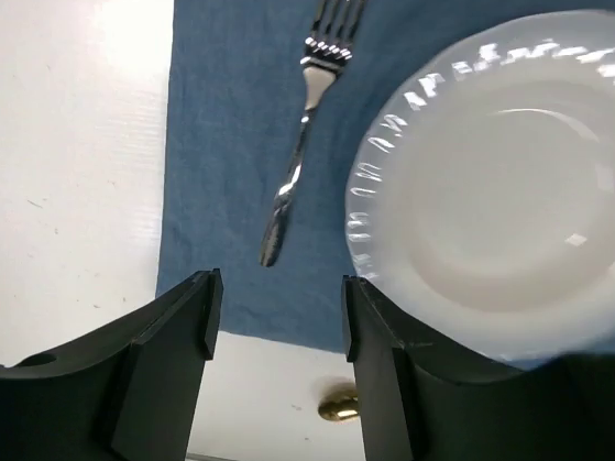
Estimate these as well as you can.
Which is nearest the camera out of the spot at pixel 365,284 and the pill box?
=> not in frame
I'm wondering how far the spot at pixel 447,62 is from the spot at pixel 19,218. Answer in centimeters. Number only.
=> 30.8
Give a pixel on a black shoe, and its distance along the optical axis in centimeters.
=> black shoe not visible
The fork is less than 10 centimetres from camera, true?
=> no
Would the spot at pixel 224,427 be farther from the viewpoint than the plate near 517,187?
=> yes
